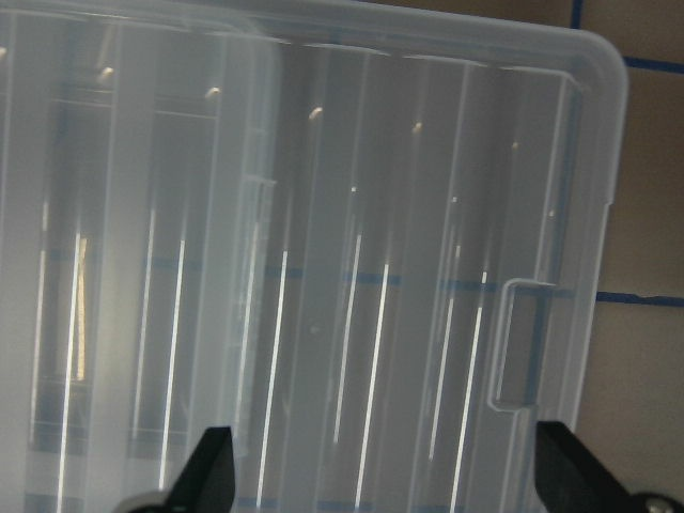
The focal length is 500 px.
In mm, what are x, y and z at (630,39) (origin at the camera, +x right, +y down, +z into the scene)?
(286, -218, 495)

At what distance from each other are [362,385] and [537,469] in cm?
36.9

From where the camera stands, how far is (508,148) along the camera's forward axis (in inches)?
19.50

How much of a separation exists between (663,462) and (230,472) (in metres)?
0.574

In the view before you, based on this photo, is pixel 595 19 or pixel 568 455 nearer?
pixel 568 455

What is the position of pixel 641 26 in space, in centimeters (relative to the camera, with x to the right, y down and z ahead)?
(29.8, -23.1, 49.5)

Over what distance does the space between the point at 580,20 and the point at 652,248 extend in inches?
9.55

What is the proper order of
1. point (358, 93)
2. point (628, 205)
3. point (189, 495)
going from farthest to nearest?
point (628, 205) > point (358, 93) > point (189, 495)

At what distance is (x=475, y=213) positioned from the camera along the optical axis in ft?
1.636

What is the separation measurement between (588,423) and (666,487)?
0.402ft

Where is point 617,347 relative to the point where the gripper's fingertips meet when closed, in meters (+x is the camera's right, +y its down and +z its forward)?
(0.276, 0.039, 0.363)

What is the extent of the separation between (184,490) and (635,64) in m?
0.564

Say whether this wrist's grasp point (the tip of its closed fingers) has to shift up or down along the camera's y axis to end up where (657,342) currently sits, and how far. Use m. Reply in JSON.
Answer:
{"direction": "down", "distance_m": 0.034}

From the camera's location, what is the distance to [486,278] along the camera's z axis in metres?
0.506

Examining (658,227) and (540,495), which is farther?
(658,227)

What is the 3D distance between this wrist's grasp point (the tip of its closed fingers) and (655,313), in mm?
482

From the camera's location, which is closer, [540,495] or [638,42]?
[540,495]

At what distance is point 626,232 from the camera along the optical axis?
51.3cm

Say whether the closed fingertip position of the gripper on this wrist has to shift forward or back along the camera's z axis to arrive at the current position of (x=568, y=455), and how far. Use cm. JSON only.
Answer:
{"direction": "back", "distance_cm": 3.6}

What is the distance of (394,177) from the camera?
1.604 ft

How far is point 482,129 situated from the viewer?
0.492 meters

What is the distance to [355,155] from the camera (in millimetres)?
483

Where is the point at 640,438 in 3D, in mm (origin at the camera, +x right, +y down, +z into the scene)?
(320, 197, 535)

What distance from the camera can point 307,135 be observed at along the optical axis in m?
0.477

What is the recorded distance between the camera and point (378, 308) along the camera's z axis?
499mm

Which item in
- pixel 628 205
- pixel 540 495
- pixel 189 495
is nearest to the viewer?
pixel 189 495
